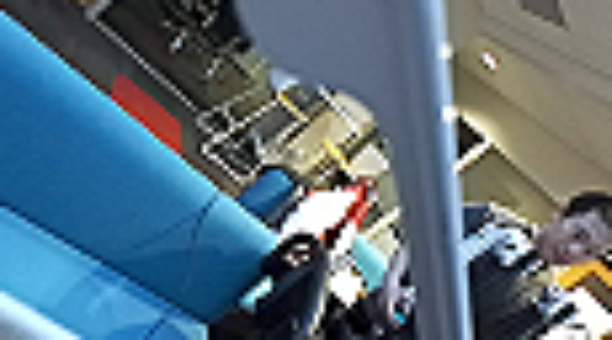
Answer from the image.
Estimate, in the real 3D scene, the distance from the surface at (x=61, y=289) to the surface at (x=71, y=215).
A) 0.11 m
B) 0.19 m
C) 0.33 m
B
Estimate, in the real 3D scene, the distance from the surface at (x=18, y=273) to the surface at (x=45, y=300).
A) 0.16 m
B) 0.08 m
B
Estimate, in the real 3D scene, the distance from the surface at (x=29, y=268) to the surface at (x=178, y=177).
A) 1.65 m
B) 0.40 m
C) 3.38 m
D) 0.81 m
B
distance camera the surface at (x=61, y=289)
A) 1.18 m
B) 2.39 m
A
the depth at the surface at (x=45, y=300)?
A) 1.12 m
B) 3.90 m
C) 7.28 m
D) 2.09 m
A
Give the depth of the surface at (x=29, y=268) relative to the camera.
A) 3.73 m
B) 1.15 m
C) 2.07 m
B
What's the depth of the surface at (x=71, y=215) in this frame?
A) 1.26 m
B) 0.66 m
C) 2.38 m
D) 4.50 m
A
